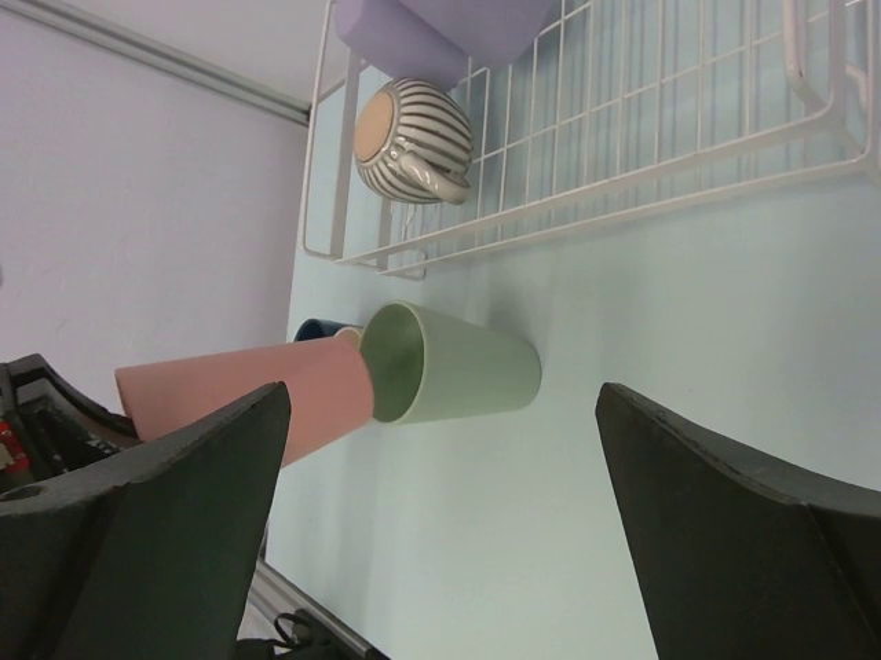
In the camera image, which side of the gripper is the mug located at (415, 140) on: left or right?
left
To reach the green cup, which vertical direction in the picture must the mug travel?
down
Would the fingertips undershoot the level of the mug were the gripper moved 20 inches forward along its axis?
no
